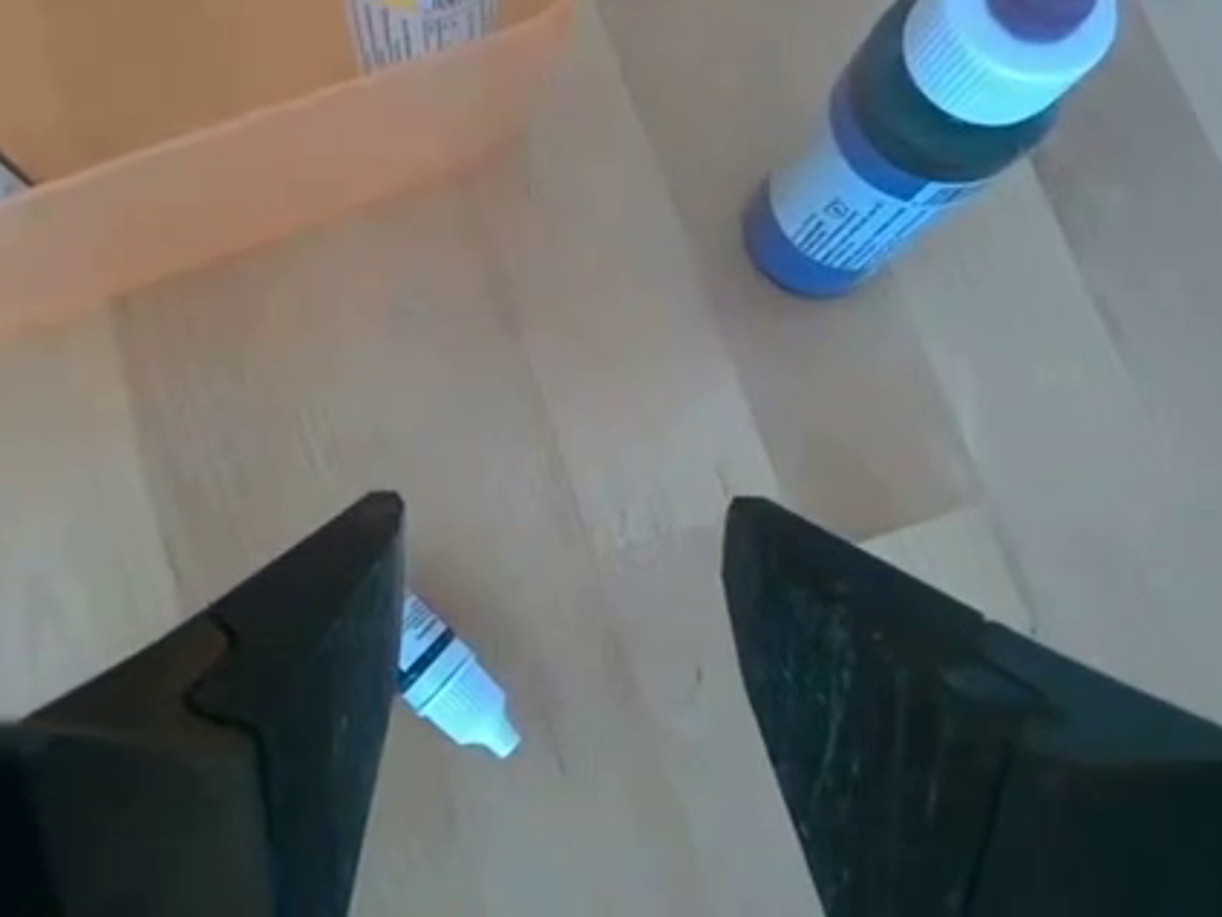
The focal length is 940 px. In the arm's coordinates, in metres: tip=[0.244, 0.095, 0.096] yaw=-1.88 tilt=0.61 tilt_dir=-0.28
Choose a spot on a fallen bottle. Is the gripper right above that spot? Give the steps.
Fallen bottle: pixel (456, 687)
Spot straight below the gripper: (538, 594)
Error right in the image ≈ -0.018 m
Error up in the image ≈ -0.019 m
Image right, in the arm's axes = (cos(yaw), sin(yaw)) = (cos(-1.88), sin(-1.88)) = (-0.304, -0.953)
Image up, in the arm's axes = (-sin(yaw), cos(yaw)) = (0.953, -0.304)
Move = error right × image right + error up × image up = -0.018 × (-0.304, -0.953) + (-0.019) × (0.953, -0.304) = (-0.013, 0.023) m
New position = tip + move = (0.244, 0.095) + (-0.013, 0.023) = (0.231, 0.118) m
Distance to move = √((-0.013)² + 0.023²) = 0.026 m
Lined up (within 0.02 m)? 0.026 ≥ 0.02, so no
